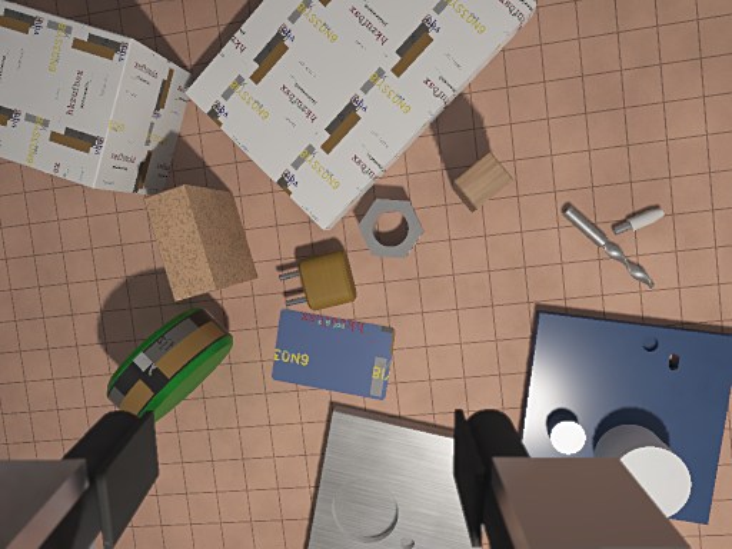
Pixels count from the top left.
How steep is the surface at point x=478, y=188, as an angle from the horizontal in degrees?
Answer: about 0 degrees
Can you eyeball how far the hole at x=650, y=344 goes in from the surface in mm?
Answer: about 5 millimeters
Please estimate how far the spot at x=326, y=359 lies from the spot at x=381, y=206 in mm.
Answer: about 120 millimeters
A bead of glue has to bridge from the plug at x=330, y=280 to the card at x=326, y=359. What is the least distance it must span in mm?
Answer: about 7 millimeters
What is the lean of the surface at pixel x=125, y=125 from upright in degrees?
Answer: about 0 degrees
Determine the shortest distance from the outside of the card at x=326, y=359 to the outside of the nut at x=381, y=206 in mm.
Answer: about 50 millimeters
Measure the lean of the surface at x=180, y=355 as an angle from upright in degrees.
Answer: about 51 degrees
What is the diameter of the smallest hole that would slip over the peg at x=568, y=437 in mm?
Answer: about 22 millimeters
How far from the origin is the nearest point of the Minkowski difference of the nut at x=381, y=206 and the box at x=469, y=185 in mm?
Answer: about 30 millimeters
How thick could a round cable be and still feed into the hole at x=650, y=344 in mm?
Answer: about 10 millimeters
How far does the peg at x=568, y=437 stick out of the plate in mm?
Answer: about 15 millimeters
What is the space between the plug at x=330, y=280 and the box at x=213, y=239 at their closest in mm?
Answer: about 19 millimeters
